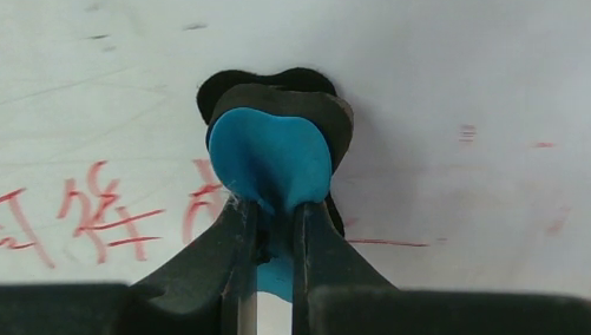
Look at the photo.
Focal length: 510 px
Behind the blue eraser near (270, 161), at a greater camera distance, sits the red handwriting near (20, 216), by fifty-three millimetres.
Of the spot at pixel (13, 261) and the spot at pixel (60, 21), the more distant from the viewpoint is the spot at pixel (13, 261).
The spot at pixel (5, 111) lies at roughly one hundred fifty-three millimetres from the camera.
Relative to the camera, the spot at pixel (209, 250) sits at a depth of ninety-four millimetres.
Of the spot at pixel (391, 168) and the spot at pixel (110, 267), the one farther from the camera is the spot at pixel (110, 267).
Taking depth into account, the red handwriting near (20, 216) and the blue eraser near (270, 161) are one hundred four millimetres apart.
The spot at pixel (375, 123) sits one hundred thirty-nine millimetres from the camera.
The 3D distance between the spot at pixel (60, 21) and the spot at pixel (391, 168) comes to one hundred millimetres.
